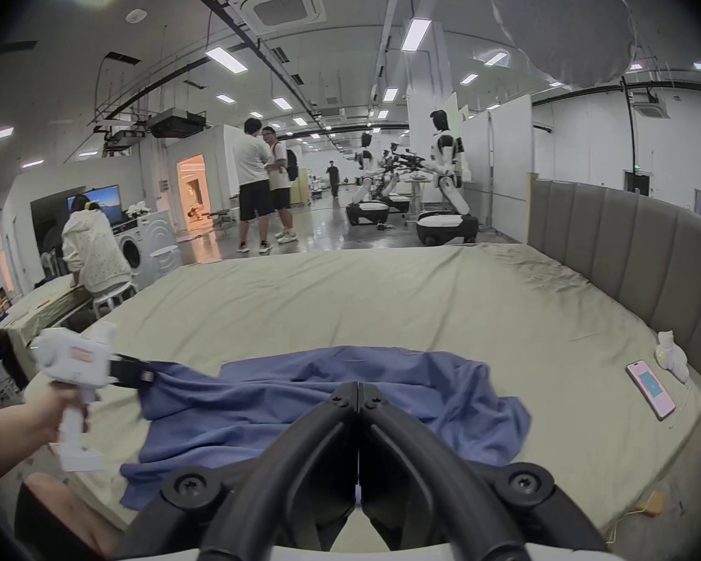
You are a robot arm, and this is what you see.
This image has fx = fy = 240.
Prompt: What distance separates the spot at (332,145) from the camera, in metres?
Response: It's roughly 7.42 metres from the lens.

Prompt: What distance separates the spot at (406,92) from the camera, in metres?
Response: It's roughly 4.99 metres from the lens.

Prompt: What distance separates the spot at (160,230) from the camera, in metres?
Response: It's roughly 2.28 metres from the lens.

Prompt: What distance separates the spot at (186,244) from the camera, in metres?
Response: It's roughly 4.71 metres from the lens.

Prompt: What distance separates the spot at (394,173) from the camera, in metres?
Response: It's roughly 4.68 metres from the lens.

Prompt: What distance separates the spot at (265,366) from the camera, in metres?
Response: It's roughly 0.44 metres from the lens.

